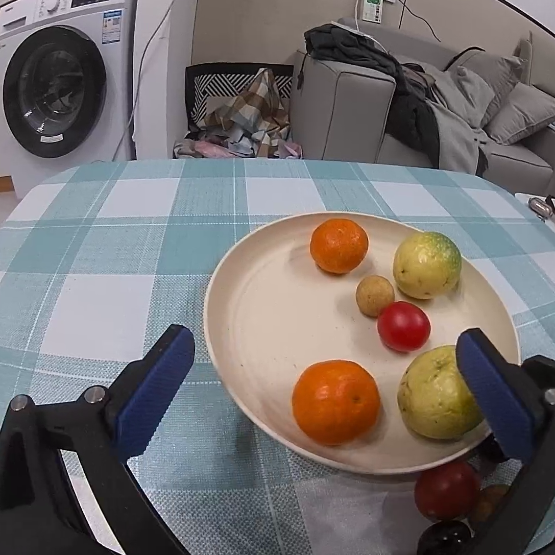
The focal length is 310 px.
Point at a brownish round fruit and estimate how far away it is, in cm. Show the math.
Location: (373, 293)
Edge pixels: (358, 307), (388, 280)
Size in pixels = √((388 - 358)² + (307 - 280)²) = 40 px
Real size ≈ 2.5 cm
Depth = focal length × real size / size in pixels = 310 × 2.5 / 40 = 19.4 cm
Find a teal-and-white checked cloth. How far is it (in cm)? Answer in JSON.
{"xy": [110, 254], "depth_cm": 20.4}
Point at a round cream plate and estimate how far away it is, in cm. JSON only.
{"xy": [277, 316], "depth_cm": 18.7}
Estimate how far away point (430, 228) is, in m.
0.312
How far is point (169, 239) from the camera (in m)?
0.233
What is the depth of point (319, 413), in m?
0.113
